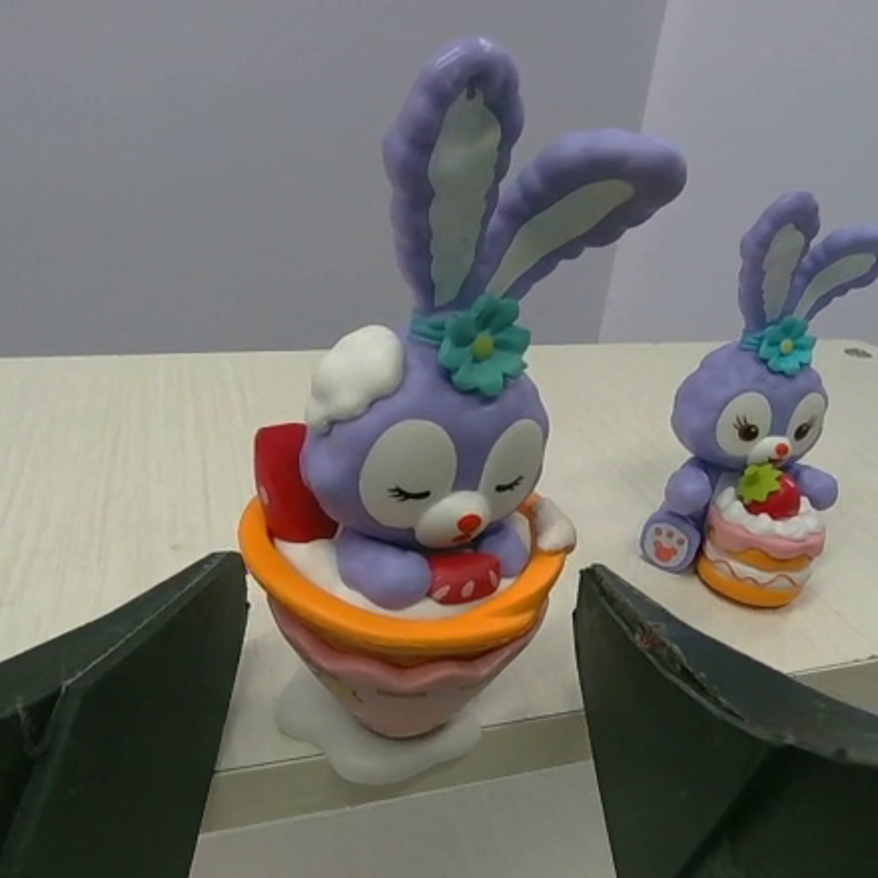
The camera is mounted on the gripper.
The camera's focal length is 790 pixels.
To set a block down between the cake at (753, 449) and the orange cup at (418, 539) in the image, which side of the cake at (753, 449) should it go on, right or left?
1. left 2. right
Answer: 1. left
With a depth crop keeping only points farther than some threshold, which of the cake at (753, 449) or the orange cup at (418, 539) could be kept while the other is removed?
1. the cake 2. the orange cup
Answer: 1. the cake
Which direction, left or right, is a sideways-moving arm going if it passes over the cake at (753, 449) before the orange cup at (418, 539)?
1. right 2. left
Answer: 2. left
